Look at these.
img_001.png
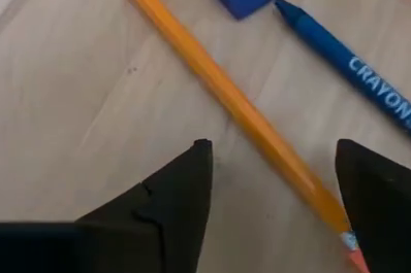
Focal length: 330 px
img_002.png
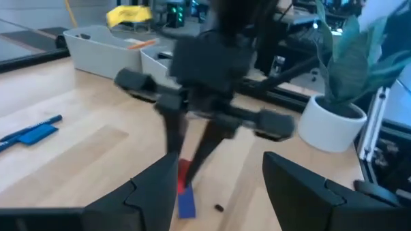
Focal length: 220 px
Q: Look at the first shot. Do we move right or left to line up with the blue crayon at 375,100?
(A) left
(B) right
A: B
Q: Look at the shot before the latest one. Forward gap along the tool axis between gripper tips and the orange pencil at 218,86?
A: 1.7cm
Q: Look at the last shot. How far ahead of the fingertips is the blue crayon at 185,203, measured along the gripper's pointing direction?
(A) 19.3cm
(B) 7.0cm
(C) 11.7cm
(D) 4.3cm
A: C
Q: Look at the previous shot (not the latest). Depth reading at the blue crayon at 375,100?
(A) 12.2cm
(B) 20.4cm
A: A
